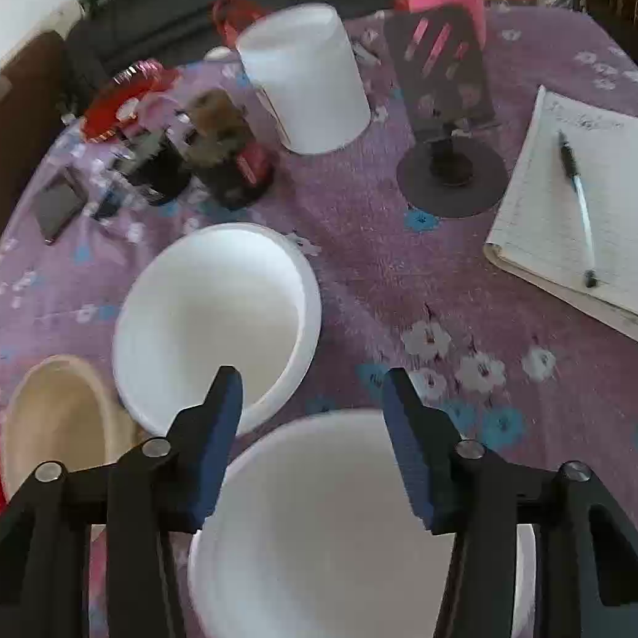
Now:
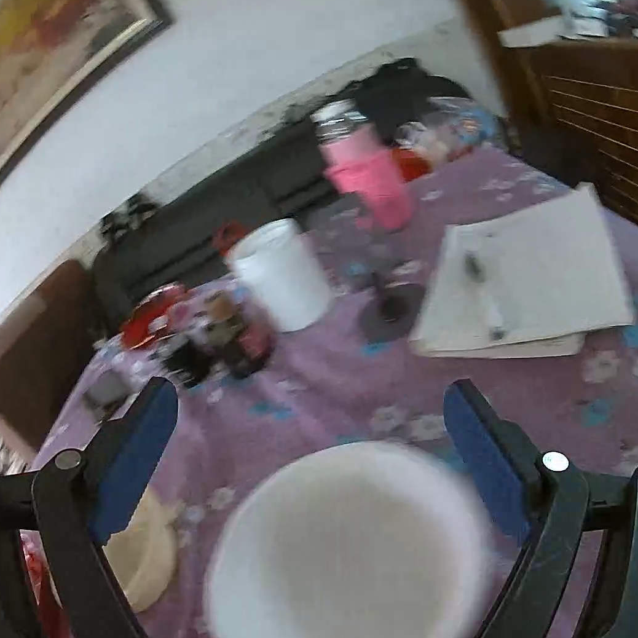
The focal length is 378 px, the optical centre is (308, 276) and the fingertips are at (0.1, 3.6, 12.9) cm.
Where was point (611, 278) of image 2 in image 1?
out of view
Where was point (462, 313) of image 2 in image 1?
[549, 225]
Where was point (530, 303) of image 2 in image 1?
[628, 256]
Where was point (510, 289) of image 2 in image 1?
[609, 222]
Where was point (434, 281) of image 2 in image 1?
[519, 161]
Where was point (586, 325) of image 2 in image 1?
out of view
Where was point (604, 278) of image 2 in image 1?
out of view
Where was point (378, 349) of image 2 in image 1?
[426, 225]
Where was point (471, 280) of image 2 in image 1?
[564, 181]
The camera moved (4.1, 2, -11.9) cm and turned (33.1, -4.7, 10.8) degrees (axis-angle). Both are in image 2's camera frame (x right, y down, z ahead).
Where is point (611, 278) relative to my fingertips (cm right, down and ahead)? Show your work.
In image 1: out of view, so can't triangulate
Estimated depth ≈ 22.1 cm
Right of the camera ≈ 23.3 cm
Down from the camera ≈ 0.1 cm
Offset = (right, down, depth) - fingertips = (23.3, 0.1, 22.1) - (0.1, 3.6, 12.9) = (23.2, -3.5, 9.2) cm
Between the fingers? no
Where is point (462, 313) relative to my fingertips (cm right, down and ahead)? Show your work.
In image 1: (549, 225)
Lens distortion: too large to triangulate
Estimated depth ≈ 30.8 cm
Right of the camera ≈ 13.3 cm
Down from the camera ≈ 3.2 cm
Offset = (right, down, depth) - fingertips = (13.3, 3.2, 30.8) - (0.1, 3.6, 12.9) = (13.2, -0.4, 17.9) cm
Between the fingers? no
